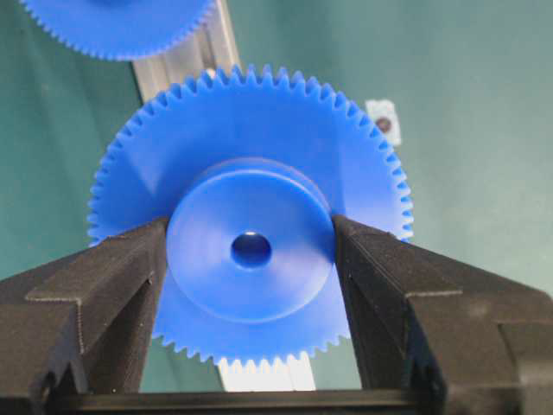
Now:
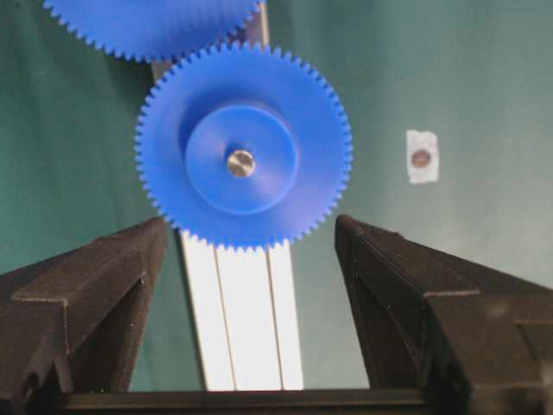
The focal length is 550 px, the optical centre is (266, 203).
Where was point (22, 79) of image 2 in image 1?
[31, 95]
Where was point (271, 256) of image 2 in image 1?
hidden
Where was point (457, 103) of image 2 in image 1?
[407, 71]
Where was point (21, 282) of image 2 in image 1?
on the gripper
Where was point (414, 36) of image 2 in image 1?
[359, 16]
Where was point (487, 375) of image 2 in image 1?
on the gripper
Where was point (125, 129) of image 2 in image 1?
[120, 128]
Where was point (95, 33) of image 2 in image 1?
[81, 41]
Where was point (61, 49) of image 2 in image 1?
[61, 65]
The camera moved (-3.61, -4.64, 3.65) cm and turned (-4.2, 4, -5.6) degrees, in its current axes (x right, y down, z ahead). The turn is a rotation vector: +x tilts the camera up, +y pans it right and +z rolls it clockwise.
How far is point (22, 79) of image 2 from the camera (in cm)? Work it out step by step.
Match in image 1: (31, 95)
Lens distortion: small
With the camera's turn undone = (31, 95) rotated by (4.2, -4, 5.6) degrees = (-6, 22)
Disparity in y = 22 - 79 = -57 px
Pixels from centre = 22 - 203 = -181 px
Depth = (focal length · move down - pixels from centre · move ahead) / disparity = (550 · (-4.64) - (-181) · 3.65) / (-57) = (-2552 - (-660.65)) / (-57) = -1891.35 / (-57) = 33.2 cm
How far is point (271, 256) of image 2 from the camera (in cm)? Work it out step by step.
Match in image 1: hidden, so can't triangulate
Estimated depth ≈ 34.6 cm
